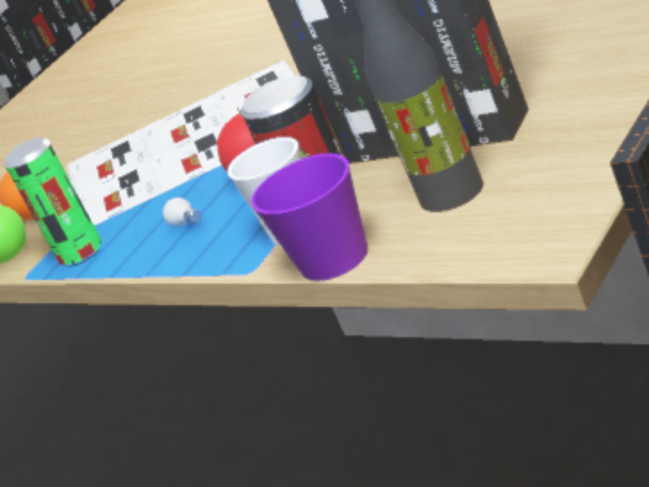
(1) Which one is farther, camera-wise: the can at 52,202 or the cup at 318,225?
Solution: can
(2) Which one is farther, camera-wise: point 123,20 or point 195,157?
Solution: point 123,20
(3) Which one is farther, camera-wise: the bottle at 412,97 or point 509,18?
Solution: point 509,18
